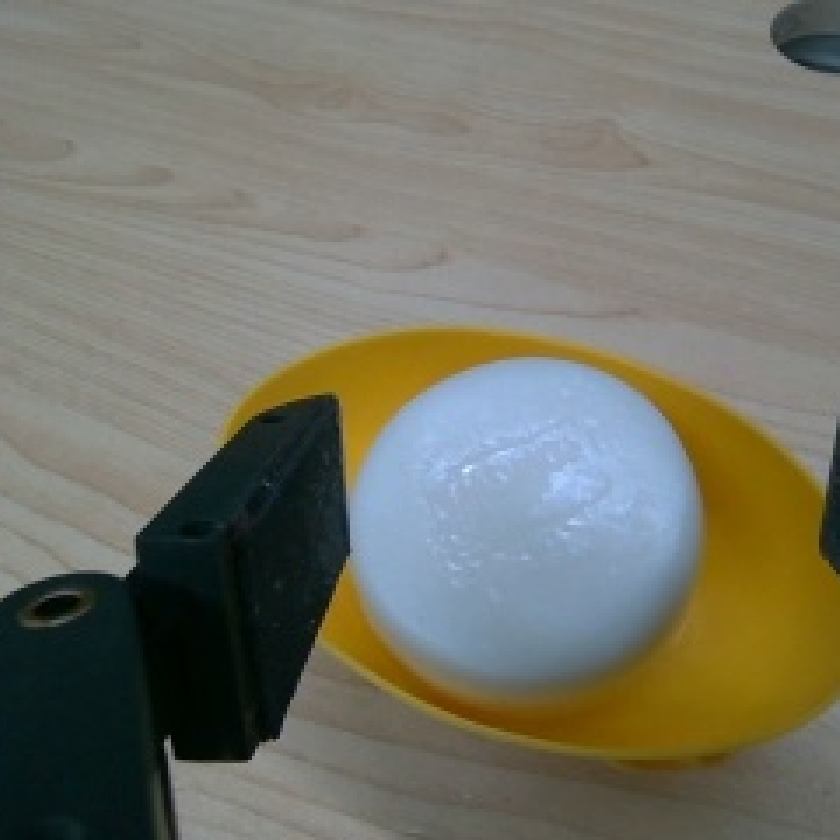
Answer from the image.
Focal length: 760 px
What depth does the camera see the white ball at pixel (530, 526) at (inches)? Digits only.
5.2
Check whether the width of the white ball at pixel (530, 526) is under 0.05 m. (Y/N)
N.
